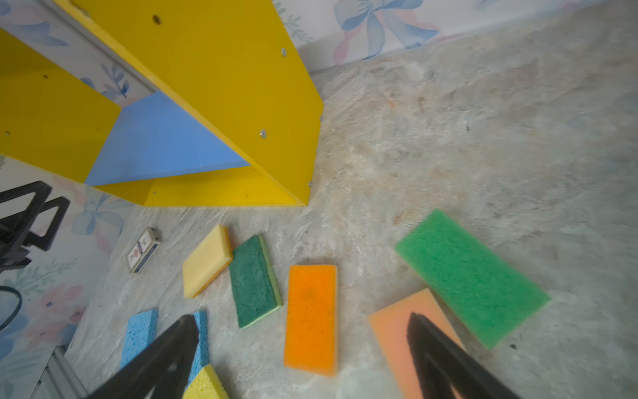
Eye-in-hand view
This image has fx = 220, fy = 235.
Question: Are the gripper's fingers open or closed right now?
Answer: The gripper is open, with a gap between its two dark fingers.

Question: Between the point at column 535, row 75 and the point at column 45, row 55, how far is it? (Unit: inches) No need to be exact.
Answer: 38

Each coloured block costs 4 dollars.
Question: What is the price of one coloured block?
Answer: 4 dollars

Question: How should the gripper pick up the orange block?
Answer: Grip it gently by its long sides.

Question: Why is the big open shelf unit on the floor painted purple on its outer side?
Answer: The outer side of the shelf unit is actually yellow, not purple.

Question: I'm trying to tell which is farther from the camera, the point at column 535, row 75 or the spot near column 143, row 249.
Answer: spot near column 143, row 249

